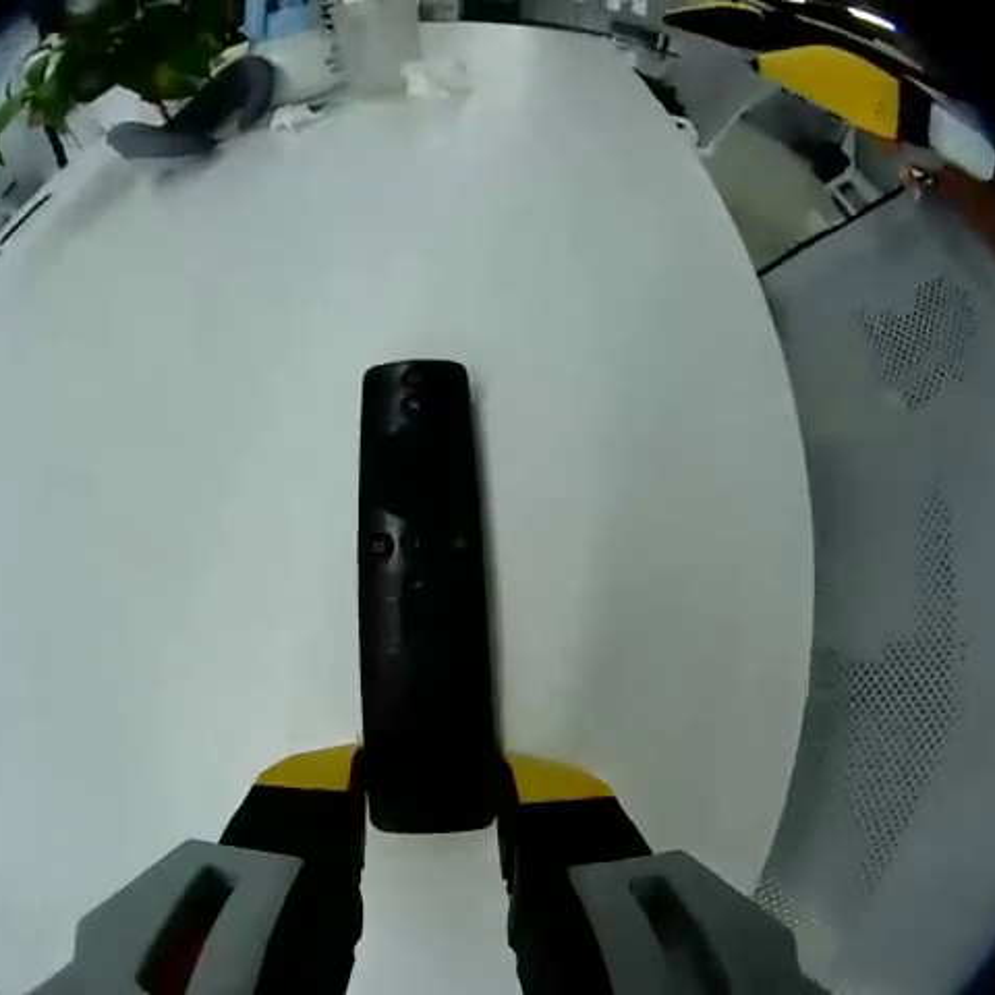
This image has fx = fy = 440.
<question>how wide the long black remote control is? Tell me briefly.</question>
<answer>The real width of the long black remote control is roughly 0.034 meters.</answer>
